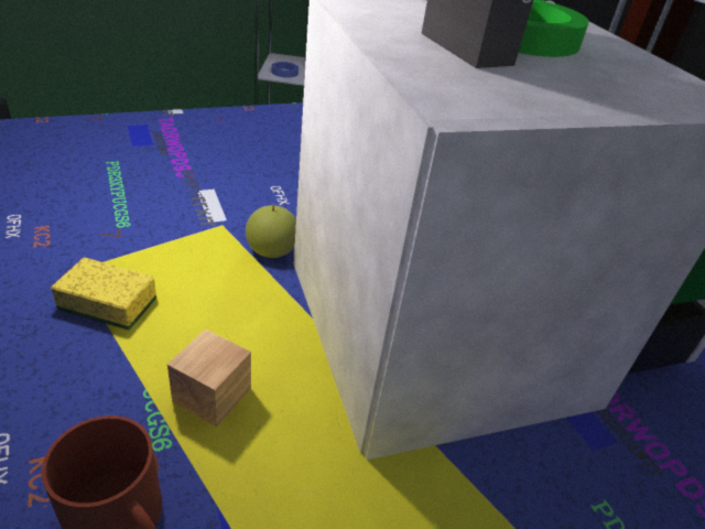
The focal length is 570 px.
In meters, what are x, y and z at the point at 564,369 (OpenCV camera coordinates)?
(0.215, 0.107, 0.577)

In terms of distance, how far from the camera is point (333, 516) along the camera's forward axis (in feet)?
1.72

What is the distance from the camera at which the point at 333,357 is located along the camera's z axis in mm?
644

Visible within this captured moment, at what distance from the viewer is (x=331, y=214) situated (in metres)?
0.59

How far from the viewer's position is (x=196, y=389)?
563 mm

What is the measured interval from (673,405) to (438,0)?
534 mm

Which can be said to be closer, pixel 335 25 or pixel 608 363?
pixel 335 25

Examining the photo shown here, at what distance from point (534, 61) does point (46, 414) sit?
1.880 ft

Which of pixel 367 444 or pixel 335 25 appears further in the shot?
pixel 367 444

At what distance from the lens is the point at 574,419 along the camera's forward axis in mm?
643

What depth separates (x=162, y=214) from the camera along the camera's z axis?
86.3cm

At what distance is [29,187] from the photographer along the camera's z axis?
0.88 m

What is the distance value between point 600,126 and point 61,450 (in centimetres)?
48.3

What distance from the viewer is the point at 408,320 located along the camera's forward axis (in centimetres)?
45.6

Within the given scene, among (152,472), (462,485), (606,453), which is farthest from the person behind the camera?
(606,453)

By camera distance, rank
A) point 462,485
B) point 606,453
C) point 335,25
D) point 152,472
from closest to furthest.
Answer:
point 152,472
point 335,25
point 462,485
point 606,453

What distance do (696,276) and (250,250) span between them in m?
0.55

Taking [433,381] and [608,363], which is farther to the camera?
[608,363]

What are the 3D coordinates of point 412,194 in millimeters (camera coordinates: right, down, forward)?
(41, -48, 391)

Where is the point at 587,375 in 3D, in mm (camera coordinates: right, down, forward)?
(247, 116, 598)

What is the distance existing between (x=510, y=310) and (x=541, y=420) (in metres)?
0.21

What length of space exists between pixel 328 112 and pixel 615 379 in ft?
1.38

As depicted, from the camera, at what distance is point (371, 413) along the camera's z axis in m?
0.54
